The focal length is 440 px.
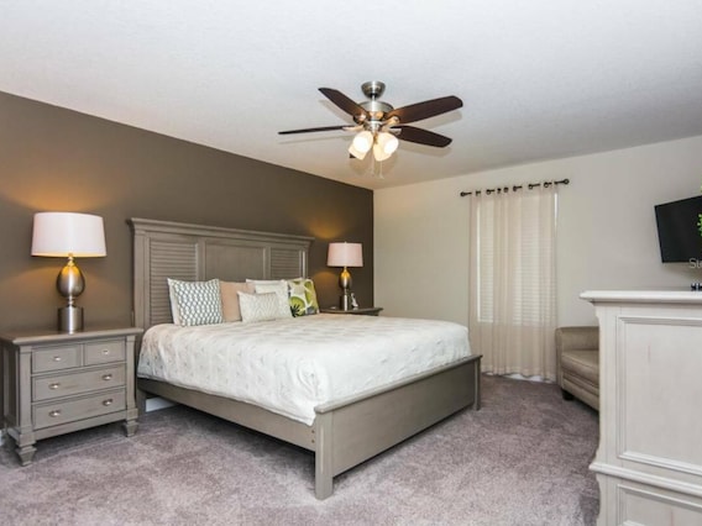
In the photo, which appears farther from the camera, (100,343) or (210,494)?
(100,343)

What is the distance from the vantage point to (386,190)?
21.2 feet

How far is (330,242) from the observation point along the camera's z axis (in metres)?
5.85

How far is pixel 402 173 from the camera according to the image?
5538 millimetres

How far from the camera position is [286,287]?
4588mm

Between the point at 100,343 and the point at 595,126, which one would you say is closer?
the point at 100,343

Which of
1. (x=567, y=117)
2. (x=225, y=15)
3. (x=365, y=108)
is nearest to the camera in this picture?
(x=225, y=15)

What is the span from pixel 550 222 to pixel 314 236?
109 inches

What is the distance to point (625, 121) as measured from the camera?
3.70 meters

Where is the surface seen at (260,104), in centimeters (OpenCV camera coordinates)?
(-69, -120, 336)

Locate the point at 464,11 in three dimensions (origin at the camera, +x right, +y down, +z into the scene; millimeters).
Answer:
(554, -1232, 2167)

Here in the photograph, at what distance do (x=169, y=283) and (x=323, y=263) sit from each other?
7.34 ft

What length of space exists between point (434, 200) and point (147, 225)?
11.8ft

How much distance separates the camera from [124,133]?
3.82 metres

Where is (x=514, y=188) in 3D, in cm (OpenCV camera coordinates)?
(191, -87, 514)

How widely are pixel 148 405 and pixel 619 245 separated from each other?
4754 mm

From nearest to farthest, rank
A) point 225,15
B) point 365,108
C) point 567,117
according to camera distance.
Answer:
point 225,15, point 365,108, point 567,117

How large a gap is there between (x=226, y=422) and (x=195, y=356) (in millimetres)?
730

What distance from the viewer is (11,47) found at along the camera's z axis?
8.34 ft

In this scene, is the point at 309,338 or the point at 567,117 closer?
the point at 309,338

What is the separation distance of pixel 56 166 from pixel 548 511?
13.1 feet

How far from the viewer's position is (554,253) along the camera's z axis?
489 centimetres

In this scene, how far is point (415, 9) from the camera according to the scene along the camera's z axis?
7.06ft
